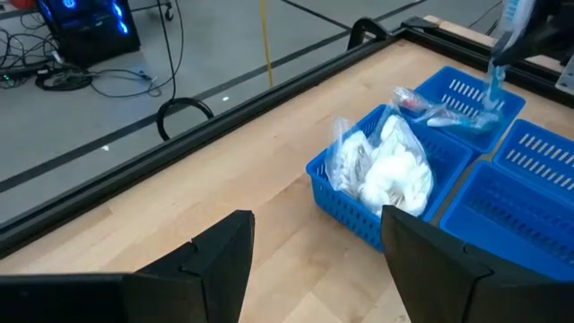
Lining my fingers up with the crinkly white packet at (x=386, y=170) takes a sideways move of 7.4 cm right.
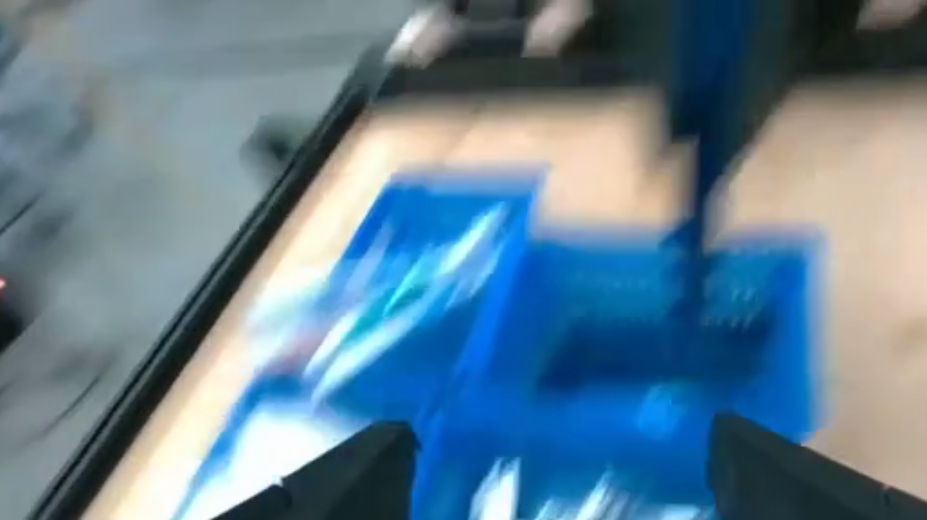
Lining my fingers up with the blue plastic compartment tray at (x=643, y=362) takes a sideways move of 6.9 cm right.
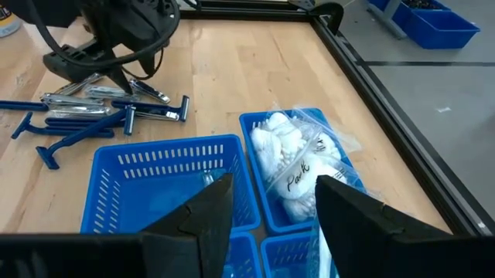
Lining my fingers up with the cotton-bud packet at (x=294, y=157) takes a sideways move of 3.7 cm right.
